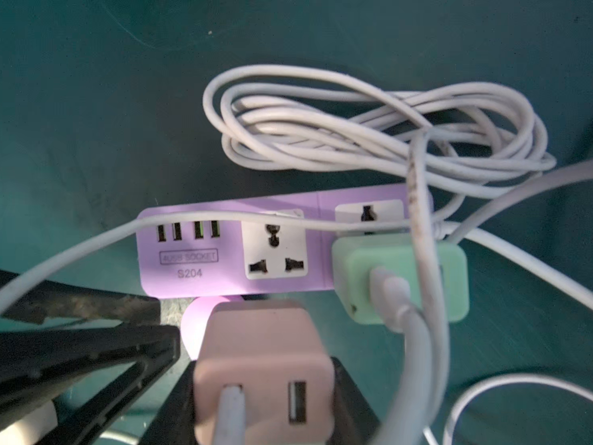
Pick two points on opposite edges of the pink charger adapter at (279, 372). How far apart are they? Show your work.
Physical size: about 4.3 cm
Opposite edges: (193, 377), (333, 369)
Size in the image = sqrt((333 - 193)^2 + (377 - 369)^2) = 140 px
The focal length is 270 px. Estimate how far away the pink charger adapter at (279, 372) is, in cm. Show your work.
Distance = focal length * physical size / size in the image = 270 * 4.3 / 140 = 8.3 cm
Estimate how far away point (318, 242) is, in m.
0.139
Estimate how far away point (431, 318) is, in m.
0.073
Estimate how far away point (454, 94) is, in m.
0.148
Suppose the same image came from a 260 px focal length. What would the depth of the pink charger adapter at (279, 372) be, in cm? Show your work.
Distance = focal length * physical size / size in the image = 260 * 4.3 / 140 = 8.0 cm
